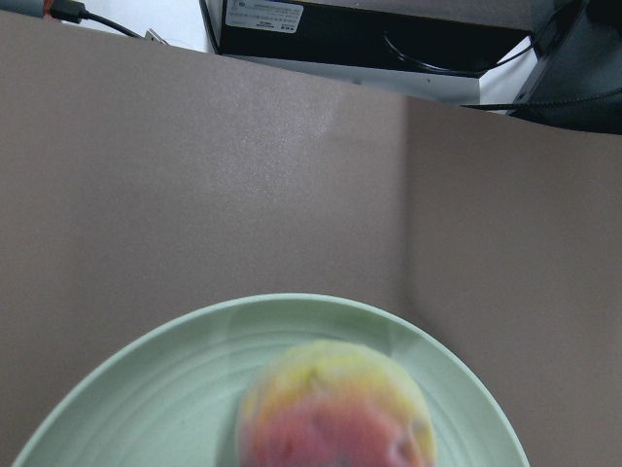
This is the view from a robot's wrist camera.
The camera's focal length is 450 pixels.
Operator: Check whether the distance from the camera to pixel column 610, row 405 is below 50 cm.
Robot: Yes.
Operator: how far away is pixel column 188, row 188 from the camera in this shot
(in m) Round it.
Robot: It's roughly 0.22 m from the lens.
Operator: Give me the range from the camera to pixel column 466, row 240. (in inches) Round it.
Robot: 10 in or so.
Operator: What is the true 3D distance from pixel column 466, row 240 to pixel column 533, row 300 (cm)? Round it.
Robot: It comes to 5 cm.
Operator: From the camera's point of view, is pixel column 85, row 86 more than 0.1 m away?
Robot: Yes.
